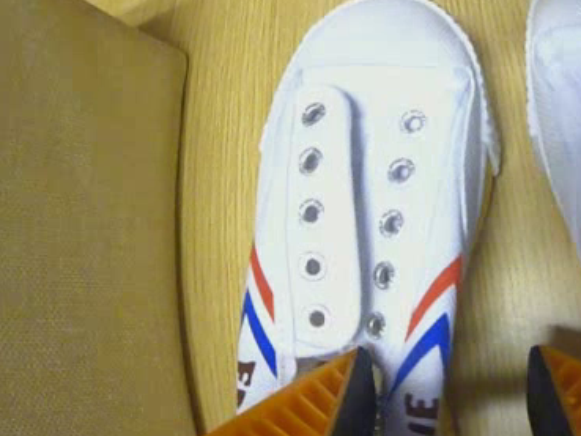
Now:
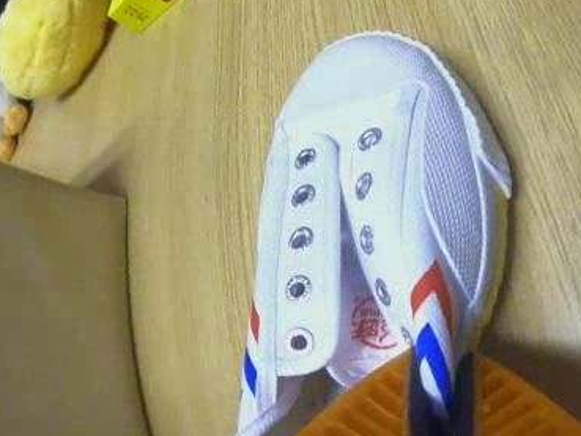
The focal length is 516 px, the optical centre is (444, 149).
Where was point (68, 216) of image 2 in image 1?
[120, 62]
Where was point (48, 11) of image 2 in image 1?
out of view
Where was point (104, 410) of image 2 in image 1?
[133, 343]
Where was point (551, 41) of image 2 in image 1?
out of view
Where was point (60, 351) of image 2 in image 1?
[86, 259]
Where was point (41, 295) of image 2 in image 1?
[70, 175]
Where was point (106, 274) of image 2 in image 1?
[152, 157]
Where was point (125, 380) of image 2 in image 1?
[160, 301]
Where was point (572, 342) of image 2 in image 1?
out of view
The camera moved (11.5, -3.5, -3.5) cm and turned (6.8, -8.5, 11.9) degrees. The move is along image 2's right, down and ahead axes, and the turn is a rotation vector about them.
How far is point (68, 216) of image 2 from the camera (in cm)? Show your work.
In image 1: (120, 62)
Lens distortion: too large to triangulate
Depth by eye ~ 26.3 cm
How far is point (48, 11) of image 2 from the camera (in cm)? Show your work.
In image 1: out of view, so can't triangulate
Depth by eye ~ 38.2 cm
